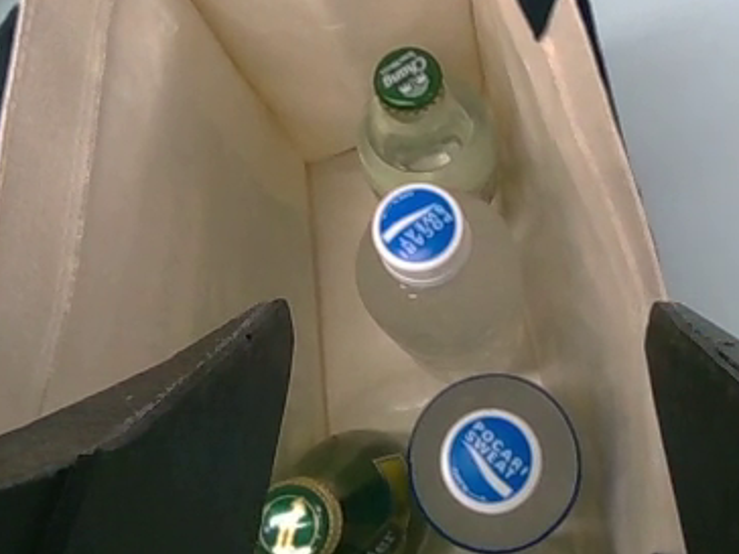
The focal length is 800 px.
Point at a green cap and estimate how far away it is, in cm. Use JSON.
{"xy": [409, 74], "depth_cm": 31.0}
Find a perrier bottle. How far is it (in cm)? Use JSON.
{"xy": [340, 520], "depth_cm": 26.0}
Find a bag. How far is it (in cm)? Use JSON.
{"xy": [214, 9], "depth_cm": 31.4}
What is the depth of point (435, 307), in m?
0.280
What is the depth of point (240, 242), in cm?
35.1
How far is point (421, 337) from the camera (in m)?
0.300
